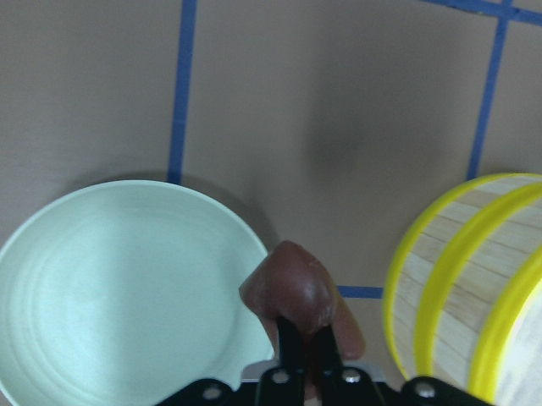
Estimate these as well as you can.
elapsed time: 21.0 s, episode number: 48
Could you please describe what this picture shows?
A dark gripper at the bottom edge is by a reddish-brown object next to a pale green plate, with a yellow-rimmed rack-like item on the right, all on a grey surface with blue lines.

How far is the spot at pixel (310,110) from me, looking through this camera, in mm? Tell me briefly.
About 296 mm.

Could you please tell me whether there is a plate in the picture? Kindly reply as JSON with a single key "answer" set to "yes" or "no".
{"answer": "yes"}

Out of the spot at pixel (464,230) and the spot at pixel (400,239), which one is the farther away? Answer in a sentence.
The spot at pixel (400,239) sits farther back.

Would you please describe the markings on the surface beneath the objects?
The grey surface is marked with straight blue lines.

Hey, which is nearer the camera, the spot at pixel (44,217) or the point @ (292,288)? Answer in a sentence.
Pretty sure it's the point @ (292,288).

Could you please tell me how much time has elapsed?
The elapsed time is 21.0 s.

